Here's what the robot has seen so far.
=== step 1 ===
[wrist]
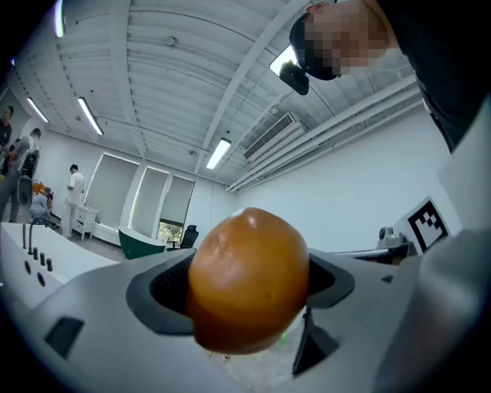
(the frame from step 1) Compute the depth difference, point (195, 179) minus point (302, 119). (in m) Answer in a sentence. Depth-wise, point (195, 179) exceeds point (302, 119) by 2.03 metres.
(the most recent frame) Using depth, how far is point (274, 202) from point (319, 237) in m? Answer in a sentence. A string stretched from point (274, 202) to point (319, 237) would measure 1.15 metres.
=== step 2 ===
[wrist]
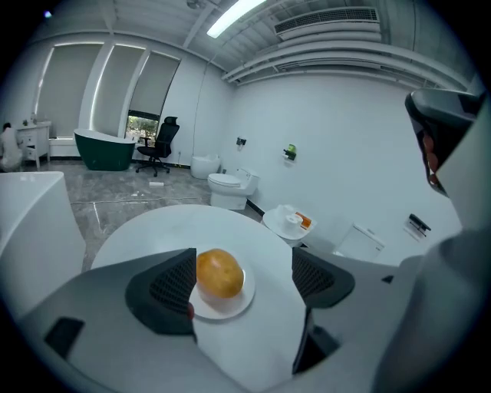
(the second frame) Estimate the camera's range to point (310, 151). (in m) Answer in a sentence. By my estimate, point (310, 151) is 1.34 metres from the camera.
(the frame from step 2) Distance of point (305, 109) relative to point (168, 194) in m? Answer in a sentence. A straight line from point (168, 194) to point (305, 109) would be 2.29 metres long.
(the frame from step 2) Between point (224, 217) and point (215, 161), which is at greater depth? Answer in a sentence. Between point (224, 217) and point (215, 161), the one lying at greater depth is point (215, 161).
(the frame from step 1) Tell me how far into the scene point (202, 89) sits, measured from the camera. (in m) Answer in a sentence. The z-distance from the camera to point (202, 89) is 1.19 metres.
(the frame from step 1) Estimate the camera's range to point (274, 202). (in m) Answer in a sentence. The photo places point (274, 202) at a depth of 2.38 metres.
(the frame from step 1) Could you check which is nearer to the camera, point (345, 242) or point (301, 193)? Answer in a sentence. Of the two, point (345, 242) and point (301, 193), the one nearest the camera is point (345, 242).
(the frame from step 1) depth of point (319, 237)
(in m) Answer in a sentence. Point (319, 237) appears at a camera distance of 1.39 metres.
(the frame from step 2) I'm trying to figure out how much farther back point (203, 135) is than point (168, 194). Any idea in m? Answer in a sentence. Compared with point (168, 194), point (203, 135) is farther from the lens by 1.10 metres.
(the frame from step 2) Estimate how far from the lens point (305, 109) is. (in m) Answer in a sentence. The distance between the lens and point (305, 109) is 1.33 metres.
